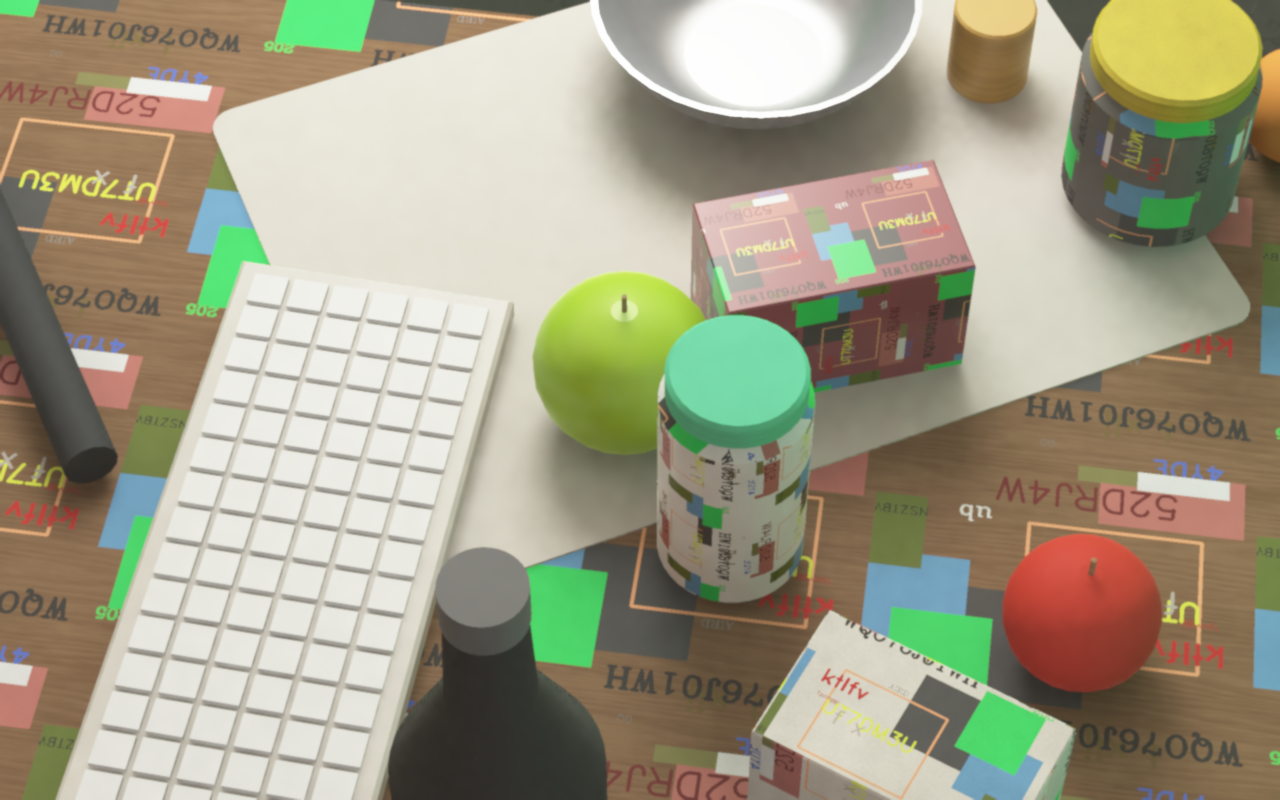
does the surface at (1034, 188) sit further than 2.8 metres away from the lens No
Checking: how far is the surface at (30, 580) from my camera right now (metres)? 1.28
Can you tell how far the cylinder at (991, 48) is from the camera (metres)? 1.41
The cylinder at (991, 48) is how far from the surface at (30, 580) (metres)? 0.52
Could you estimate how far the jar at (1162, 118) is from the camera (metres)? 1.31
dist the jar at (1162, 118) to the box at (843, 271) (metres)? 0.16
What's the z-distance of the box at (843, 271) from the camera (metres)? 1.28
